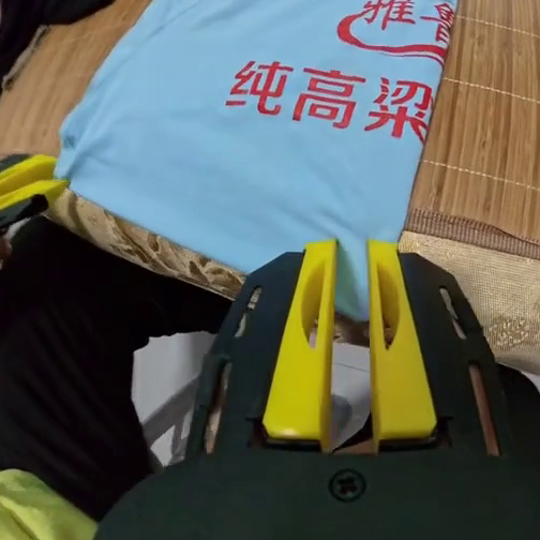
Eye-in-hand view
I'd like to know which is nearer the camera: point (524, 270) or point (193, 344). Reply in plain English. Checking point (524, 270) against point (193, 344), the one with less depth is point (524, 270).
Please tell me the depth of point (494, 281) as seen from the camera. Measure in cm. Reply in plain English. Relative to the camera, point (494, 281) sits at a depth of 18.9 centimetres.
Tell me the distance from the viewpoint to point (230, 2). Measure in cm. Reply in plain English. The range from the camera to point (230, 2) is 25.7 centimetres.
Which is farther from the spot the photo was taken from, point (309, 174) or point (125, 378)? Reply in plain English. Between point (309, 174) and point (125, 378), the more distant from the lens is point (125, 378).
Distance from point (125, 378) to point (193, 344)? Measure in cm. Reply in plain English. Measured point to point, point (193, 344) and point (125, 378) are 65.9 centimetres apart.
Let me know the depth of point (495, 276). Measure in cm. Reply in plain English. The z-distance from the camera to point (495, 276) is 18.8 centimetres.
